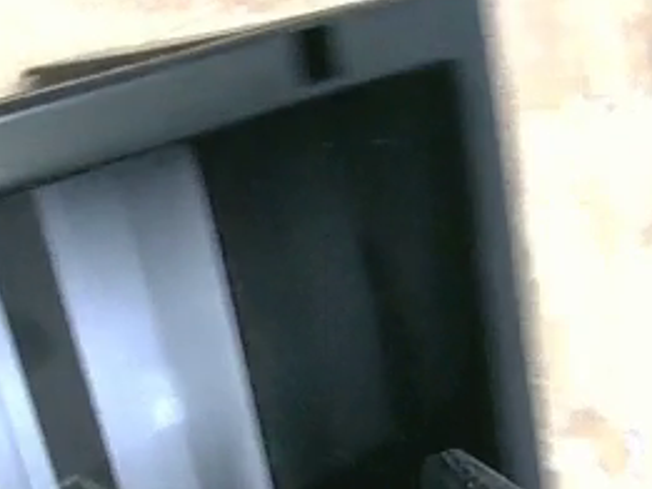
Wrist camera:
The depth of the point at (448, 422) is seventeen centimetres.
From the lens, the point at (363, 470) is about nineteen centimetres away.
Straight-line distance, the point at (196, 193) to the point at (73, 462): six centimetres.
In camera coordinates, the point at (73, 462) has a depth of nineteen centimetres.
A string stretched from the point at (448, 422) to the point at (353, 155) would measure five centimetres.
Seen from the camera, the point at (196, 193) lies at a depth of twenty centimetres.
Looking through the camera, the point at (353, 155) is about seventeen centimetres away.
